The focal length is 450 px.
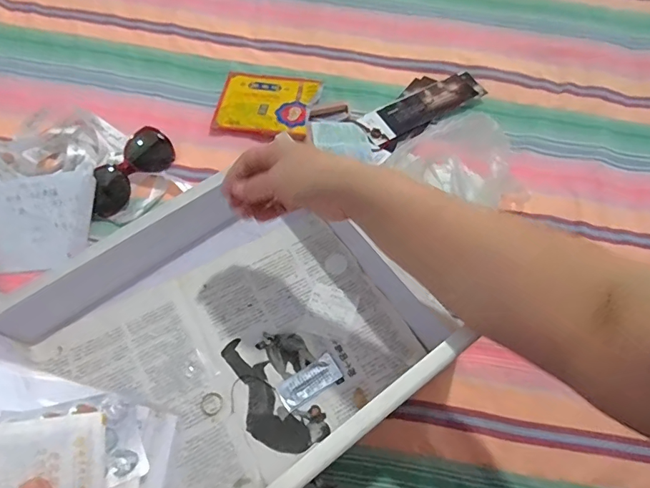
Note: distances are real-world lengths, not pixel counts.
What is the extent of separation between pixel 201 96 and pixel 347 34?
270 mm

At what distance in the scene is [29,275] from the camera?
552 millimetres

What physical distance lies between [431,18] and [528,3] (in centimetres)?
17.8

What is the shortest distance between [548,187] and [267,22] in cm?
51.6

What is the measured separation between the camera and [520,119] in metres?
0.657

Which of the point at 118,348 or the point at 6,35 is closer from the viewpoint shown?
the point at 118,348

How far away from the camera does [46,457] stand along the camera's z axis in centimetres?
27.9

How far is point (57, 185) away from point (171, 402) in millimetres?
296

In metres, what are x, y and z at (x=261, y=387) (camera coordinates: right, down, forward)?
(-0.068, 0.153, 0.485)

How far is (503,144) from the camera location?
1.689 ft

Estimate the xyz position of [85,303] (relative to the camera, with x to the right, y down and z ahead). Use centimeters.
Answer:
(-26.3, 6.6, 50.2)

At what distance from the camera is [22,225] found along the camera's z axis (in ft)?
1.803

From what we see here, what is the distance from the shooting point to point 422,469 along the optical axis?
0.476 metres

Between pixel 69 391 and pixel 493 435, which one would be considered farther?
pixel 493 435

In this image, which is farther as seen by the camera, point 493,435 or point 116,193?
point 116,193

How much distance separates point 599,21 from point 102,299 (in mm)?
855

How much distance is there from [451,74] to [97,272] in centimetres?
56.0

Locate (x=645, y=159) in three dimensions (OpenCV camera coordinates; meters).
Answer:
(0.455, -0.120, 0.637)

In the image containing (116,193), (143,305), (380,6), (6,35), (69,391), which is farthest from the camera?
(380,6)

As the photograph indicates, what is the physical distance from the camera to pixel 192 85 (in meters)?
0.669

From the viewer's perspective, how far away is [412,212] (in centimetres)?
33.9

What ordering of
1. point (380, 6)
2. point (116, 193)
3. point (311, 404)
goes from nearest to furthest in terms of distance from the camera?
point (311, 404) < point (116, 193) < point (380, 6)

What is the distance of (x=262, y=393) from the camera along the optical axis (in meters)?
0.482
